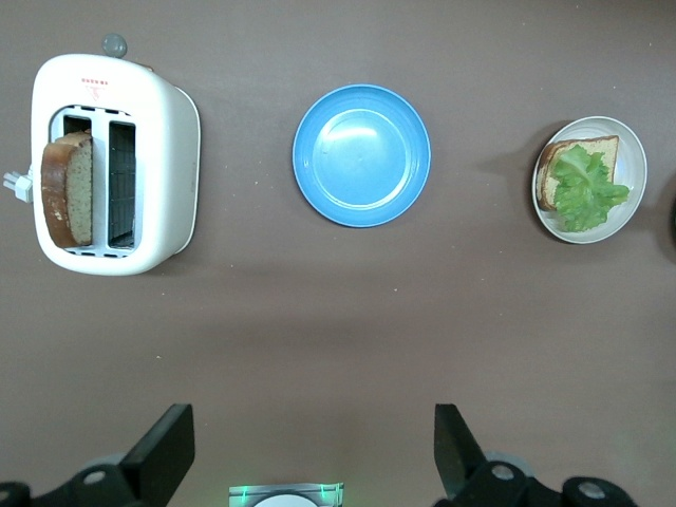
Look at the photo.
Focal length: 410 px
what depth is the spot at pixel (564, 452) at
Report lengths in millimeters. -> 775
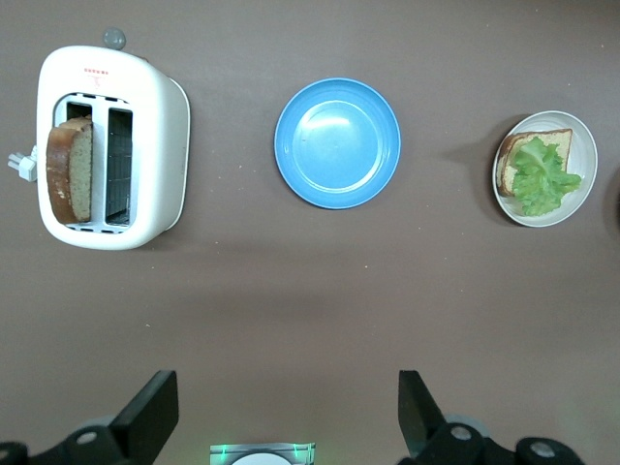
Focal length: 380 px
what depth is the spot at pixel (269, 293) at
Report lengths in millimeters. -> 642
